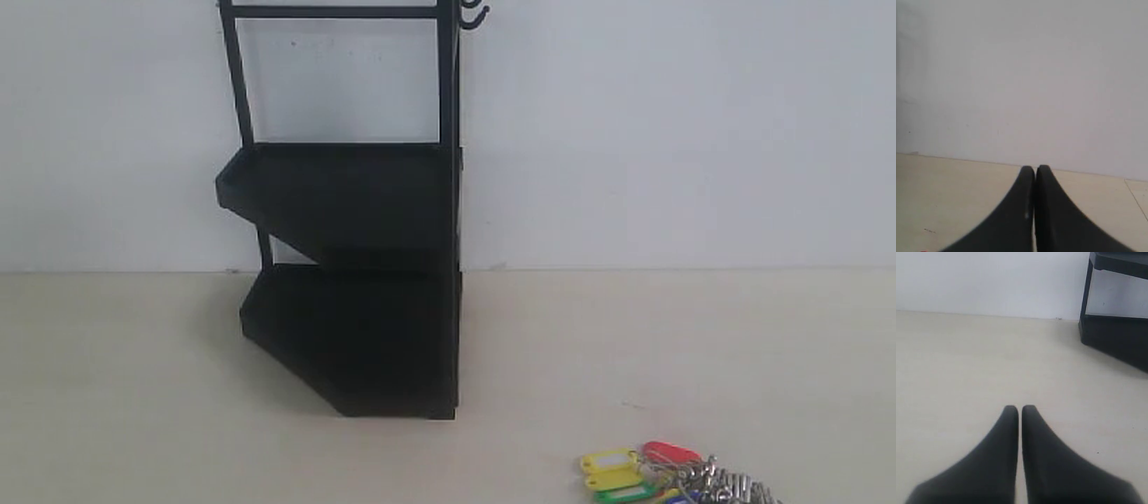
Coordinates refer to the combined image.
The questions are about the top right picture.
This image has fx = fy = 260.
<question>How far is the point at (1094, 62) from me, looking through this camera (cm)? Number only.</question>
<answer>58.5</answer>
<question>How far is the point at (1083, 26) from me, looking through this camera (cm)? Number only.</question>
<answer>55.0</answer>
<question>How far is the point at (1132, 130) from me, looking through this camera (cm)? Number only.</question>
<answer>66.3</answer>
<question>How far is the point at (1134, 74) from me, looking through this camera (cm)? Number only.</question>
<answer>59.5</answer>
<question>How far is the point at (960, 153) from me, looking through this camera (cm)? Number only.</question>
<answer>70.6</answer>
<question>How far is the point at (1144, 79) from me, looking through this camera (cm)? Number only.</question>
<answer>60.0</answer>
